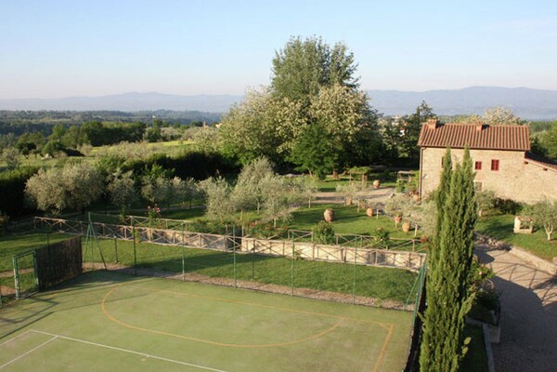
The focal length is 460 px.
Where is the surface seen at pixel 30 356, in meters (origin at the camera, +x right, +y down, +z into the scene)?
(-8.05, 5.52, 14.78)

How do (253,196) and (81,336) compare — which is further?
(253,196)

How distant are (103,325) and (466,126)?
1340 inches

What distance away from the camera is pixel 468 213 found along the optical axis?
10.7 meters

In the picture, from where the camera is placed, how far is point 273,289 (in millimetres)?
20172

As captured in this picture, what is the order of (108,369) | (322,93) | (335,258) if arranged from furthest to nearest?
(322,93) > (335,258) > (108,369)

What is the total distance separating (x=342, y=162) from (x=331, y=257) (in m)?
29.7

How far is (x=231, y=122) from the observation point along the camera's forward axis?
53.5m

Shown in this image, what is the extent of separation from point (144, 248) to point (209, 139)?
3448 cm

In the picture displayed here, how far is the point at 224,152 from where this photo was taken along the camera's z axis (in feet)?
176

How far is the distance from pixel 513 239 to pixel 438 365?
18842 mm

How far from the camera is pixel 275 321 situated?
17.3 metres

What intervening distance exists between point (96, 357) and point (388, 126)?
53.9m

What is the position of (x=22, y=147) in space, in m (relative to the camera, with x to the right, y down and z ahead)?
(-37.87, -5.71, 67.50)

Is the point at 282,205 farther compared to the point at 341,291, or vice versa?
the point at 282,205

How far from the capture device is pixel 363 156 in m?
54.7

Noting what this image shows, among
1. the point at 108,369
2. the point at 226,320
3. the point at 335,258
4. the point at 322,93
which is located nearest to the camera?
the point at 108,369

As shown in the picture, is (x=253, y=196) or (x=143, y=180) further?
(x=143, y=180)

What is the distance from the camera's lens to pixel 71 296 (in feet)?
64.8

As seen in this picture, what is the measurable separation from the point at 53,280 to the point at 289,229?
13373mm

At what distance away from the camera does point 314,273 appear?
21531mm

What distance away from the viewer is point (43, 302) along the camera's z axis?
1905cm

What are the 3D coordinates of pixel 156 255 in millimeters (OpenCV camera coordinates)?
(-6574, 3725, 24547)
